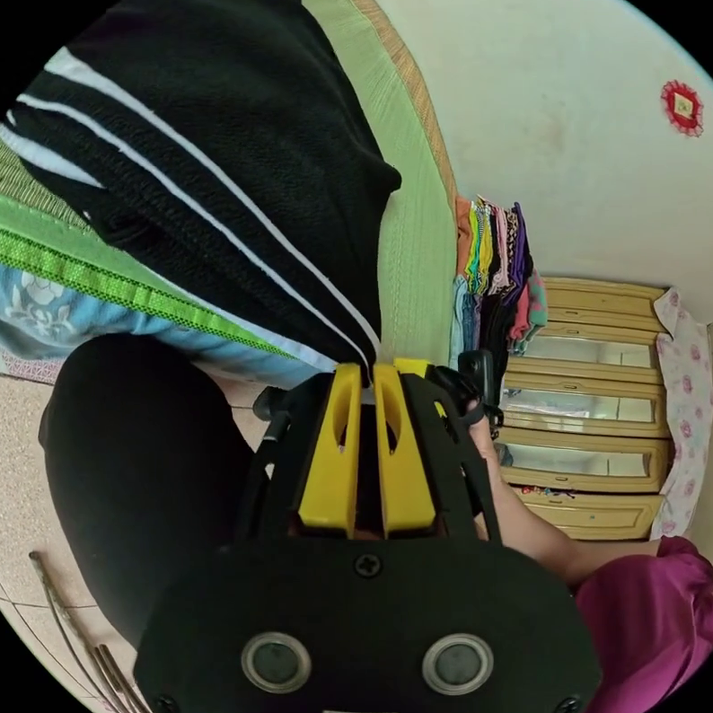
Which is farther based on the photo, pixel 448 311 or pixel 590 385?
pixel 590 385

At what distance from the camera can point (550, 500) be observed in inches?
78.55

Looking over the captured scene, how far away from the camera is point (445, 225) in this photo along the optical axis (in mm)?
1238

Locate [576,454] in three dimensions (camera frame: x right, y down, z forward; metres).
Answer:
(2.475, 1.058, 2.040)

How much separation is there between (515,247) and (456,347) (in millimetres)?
824

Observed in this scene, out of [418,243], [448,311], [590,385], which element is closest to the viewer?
[418,243]

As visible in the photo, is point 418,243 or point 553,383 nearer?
point 418,243

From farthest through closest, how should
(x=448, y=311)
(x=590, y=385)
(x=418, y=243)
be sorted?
(x=590, y=385), (x=448, y=311), (x=418, y=243)

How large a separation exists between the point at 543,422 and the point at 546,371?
0.585 m

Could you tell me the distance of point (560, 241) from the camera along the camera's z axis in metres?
1.822

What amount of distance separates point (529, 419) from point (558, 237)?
6.439 feet

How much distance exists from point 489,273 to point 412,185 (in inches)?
37.73

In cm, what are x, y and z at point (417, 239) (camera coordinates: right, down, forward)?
(20.9, -41.4, 82.7)

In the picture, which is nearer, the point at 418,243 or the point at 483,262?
the point at 418,243

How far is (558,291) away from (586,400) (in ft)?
4.224

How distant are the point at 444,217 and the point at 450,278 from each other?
34.2cm

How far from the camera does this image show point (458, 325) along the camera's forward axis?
55.39 inches

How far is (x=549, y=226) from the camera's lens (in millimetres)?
1724

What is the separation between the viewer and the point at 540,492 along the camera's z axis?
2.086 metres

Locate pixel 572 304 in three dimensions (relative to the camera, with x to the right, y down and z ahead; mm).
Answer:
(2419, -637, 2200)

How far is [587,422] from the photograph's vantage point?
80.34 inches

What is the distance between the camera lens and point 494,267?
4.755ft

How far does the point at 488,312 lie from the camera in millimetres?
1322
